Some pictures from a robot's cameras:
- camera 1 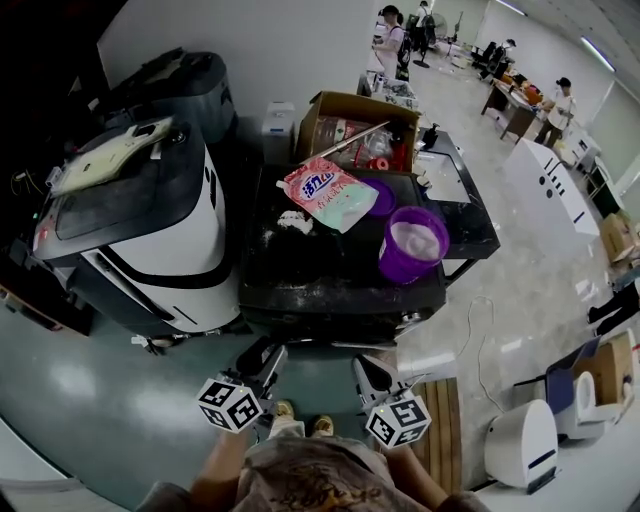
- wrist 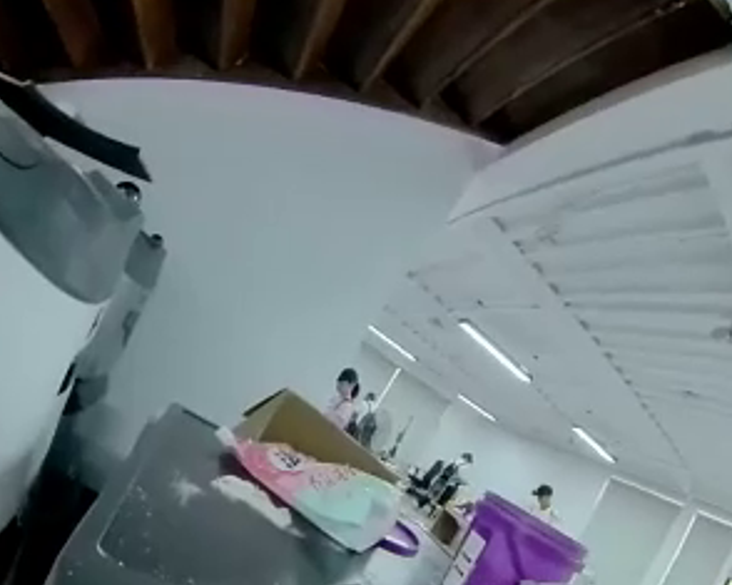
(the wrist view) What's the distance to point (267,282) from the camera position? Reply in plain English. 1.49 m.
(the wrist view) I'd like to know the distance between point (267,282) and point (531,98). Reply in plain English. approx 1.42 m
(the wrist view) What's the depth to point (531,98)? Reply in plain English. Its depth is about 1.64 m.
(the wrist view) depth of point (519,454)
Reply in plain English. I'd say 4.98 m.
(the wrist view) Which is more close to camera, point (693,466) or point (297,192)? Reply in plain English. Point (297,192), by the look of it.
